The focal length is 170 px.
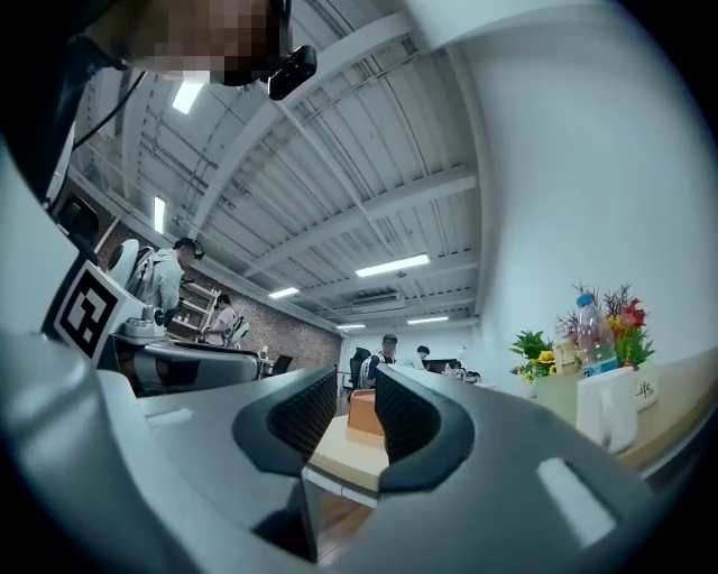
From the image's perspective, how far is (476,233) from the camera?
2.635 m

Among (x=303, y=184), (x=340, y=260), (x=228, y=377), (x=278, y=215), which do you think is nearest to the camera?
(x=228, y=377)

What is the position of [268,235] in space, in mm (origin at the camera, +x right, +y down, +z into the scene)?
(-1862, -991, 3221)

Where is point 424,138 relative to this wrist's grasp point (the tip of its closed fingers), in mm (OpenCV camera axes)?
(778, -1723, 1401)

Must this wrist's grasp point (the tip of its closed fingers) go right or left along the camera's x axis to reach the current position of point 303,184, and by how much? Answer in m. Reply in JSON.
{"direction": "left", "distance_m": 0.786}

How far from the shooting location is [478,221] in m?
2.393

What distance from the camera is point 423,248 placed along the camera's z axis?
3.184 meters

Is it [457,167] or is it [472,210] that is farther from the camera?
[472,210]

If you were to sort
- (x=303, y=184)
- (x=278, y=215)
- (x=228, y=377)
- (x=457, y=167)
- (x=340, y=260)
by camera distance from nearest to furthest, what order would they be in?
(x=228, y=377)
(x=457, y=167)
(x=303, y=184)
(x=278, y=215)
(x=340, y=260)

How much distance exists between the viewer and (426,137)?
149.0cm

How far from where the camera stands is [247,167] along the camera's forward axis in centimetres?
191.4

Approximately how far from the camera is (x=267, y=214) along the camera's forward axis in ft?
8.945

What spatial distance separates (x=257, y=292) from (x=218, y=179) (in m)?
3.656

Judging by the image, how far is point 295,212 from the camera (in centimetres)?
266.4

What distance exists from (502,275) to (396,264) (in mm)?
1649

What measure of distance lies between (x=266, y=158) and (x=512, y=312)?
4.015 metres

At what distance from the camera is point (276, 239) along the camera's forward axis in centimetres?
330.0

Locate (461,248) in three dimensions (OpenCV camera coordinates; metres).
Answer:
(2.086, -0.701, 3.029)

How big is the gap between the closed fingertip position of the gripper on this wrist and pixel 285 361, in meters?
4.656

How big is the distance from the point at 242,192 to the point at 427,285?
4.627 meters

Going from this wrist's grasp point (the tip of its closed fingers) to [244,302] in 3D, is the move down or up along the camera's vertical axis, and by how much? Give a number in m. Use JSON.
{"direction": "down", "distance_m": 0.518}

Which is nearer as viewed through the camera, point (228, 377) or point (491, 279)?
point (228, 377)

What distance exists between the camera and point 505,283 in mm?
1972

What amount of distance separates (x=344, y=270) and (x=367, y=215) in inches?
82.40

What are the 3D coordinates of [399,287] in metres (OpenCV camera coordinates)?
(1.140, 0.117, 4.446)

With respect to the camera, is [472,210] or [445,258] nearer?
[472,210]

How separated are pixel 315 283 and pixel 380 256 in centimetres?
219.3
